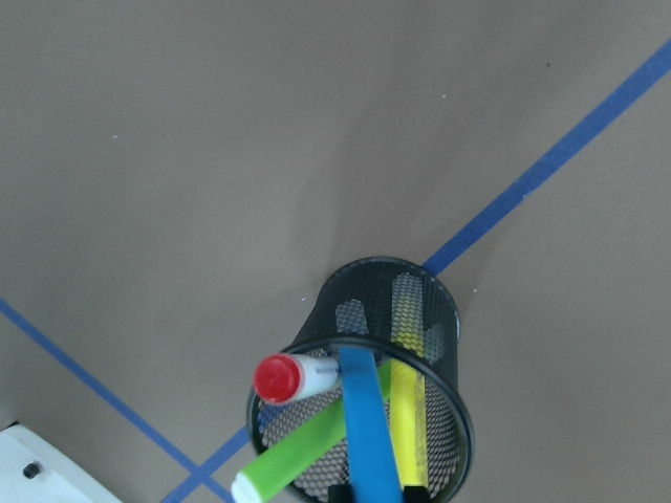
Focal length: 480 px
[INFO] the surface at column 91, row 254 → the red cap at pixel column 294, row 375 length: 8.1 inches
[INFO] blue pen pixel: column 363, row 420
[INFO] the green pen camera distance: 6.6 inches
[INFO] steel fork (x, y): not found
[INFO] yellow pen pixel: column 407, row 420
